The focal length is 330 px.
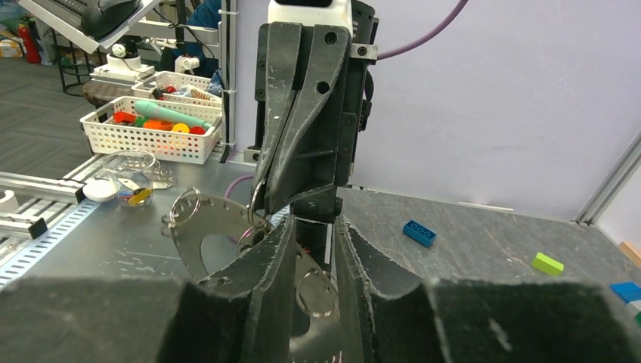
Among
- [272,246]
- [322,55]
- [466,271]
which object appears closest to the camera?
[272,246]

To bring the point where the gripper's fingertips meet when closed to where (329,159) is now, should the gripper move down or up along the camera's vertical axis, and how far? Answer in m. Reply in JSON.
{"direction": "up", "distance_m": 0.032}

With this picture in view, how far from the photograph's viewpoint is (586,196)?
0.89 meters

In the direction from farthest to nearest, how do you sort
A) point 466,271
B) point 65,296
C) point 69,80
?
1. point 69,80
2. point 466,271
3. point 65,296

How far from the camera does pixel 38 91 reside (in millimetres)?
2940

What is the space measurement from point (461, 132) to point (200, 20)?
0.68m

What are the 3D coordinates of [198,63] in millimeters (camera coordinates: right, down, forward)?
(-440, -434, 1189)

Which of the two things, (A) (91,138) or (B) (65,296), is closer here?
(B) (65,296)

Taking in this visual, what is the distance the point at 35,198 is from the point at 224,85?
1.454 ft

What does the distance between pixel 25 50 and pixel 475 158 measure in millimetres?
4658

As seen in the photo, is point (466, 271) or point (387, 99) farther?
point (387, 99)

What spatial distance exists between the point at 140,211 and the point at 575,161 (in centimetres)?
104.4

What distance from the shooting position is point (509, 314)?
0.104 feet

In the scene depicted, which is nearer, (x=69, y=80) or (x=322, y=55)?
(x=322, y=55)

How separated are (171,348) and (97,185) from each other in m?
0.75

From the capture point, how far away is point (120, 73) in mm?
1163

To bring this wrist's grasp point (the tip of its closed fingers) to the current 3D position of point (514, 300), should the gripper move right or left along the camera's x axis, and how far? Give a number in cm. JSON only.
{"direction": "right", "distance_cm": 2.1}

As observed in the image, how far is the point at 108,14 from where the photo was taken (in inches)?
20.37

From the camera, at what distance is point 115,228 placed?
1.938ft

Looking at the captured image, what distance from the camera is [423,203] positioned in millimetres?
822

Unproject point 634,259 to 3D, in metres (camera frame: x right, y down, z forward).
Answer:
(0.738, 0.179, 0.759)

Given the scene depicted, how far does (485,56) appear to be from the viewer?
28.57 inches

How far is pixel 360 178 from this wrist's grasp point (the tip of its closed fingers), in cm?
77.9

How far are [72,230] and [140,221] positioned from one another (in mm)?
106

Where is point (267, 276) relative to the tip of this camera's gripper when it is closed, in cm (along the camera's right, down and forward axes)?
(-1.1, 0.6, -7.1)

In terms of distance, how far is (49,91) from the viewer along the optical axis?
9.747 feet

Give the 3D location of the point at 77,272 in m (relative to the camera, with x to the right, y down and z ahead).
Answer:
(-0.375, 0.140, 0.503)
